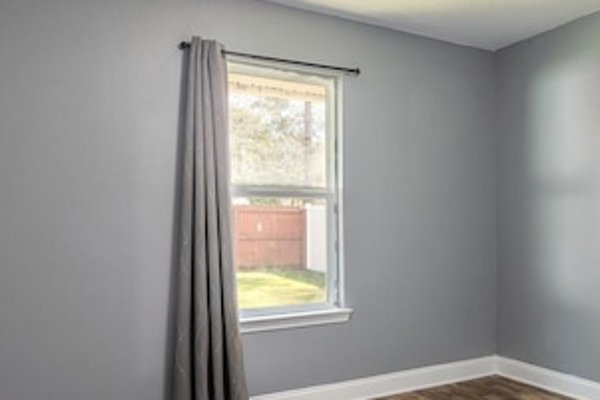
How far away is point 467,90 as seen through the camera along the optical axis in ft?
13.8

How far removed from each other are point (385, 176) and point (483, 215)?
0.89 m

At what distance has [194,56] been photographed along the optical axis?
11.1ft

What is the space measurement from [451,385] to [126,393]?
82.7 inches

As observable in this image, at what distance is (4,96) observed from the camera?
311cm

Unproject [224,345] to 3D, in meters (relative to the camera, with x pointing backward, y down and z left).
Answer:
(-3.30, 0.80, 0.38)

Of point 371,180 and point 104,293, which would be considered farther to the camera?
point 371,180

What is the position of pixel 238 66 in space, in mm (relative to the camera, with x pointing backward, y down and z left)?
(-3639, -782, 328)

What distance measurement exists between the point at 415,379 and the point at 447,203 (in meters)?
1.26

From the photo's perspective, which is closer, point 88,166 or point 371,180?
point 88,166

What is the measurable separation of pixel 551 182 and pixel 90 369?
9.66ft

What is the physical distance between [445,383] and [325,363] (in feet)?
3.16

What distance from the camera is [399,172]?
13.1 ft

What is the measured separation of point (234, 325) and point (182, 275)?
1.27ft

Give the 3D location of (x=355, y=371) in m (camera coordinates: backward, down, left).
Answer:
(-3.77, 1.12, -0.38)

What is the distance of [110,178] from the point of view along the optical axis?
3.26 m

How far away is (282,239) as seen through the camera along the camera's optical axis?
372 cm

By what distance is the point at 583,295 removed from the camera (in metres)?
3.45

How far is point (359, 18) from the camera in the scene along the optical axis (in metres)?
3.85

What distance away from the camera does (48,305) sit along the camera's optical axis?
10.2 ft

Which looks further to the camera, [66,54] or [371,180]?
[371,180]
